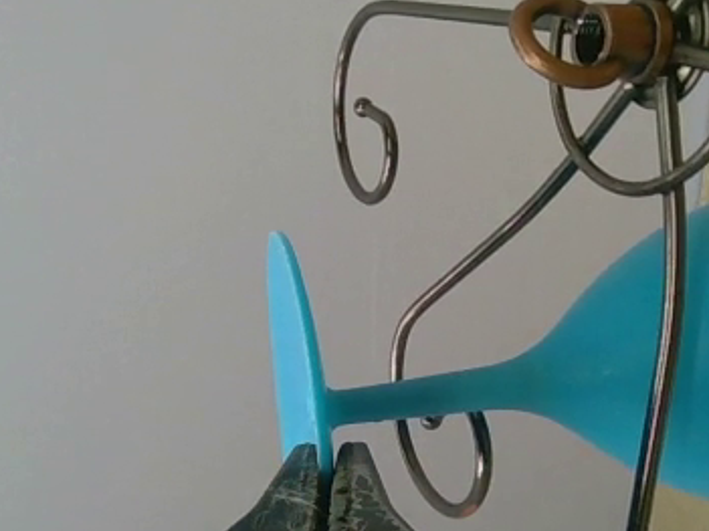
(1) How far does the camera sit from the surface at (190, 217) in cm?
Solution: approx. 46.2 cm
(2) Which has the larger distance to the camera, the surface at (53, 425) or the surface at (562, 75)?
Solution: the surface at (53, 425)
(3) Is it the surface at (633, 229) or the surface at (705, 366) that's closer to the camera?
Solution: the surface at (705, 366)
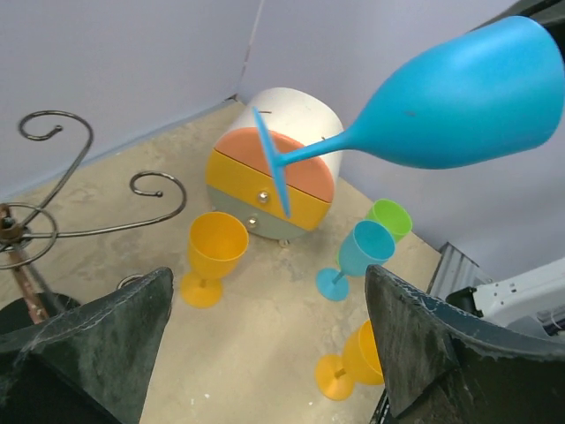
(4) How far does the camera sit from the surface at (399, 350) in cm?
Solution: approx. 10.5 cm
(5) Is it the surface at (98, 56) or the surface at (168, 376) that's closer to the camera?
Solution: the surface at (168, 376)
